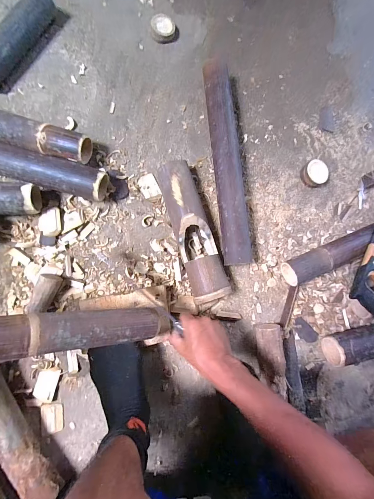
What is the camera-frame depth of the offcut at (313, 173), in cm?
64.5
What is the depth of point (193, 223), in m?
0.54
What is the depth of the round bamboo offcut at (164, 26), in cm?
64.3
